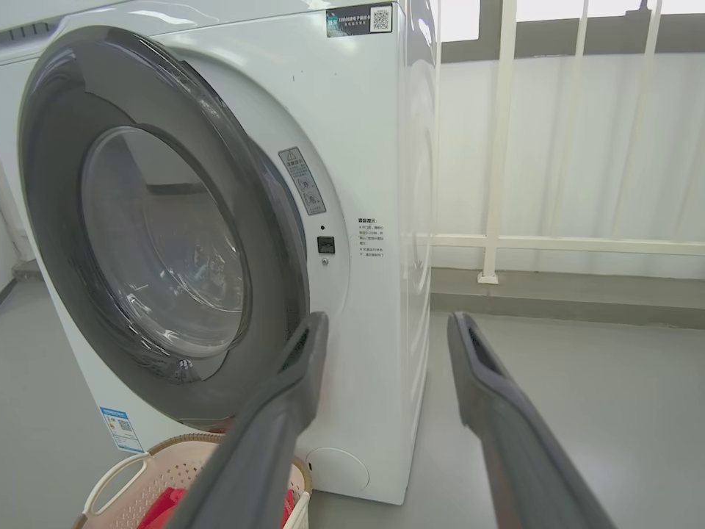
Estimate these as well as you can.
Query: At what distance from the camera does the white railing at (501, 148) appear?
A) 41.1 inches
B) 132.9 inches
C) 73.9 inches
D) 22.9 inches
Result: A
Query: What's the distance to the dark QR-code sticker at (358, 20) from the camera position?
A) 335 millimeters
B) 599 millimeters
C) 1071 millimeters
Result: A
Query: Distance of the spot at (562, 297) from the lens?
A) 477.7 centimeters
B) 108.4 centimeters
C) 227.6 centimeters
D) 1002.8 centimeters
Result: B
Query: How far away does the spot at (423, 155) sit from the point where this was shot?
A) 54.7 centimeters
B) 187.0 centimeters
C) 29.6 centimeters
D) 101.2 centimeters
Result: A
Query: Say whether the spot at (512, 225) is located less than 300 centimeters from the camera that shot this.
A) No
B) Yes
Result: B
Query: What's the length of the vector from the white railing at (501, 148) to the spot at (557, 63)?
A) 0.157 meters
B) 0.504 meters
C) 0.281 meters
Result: C
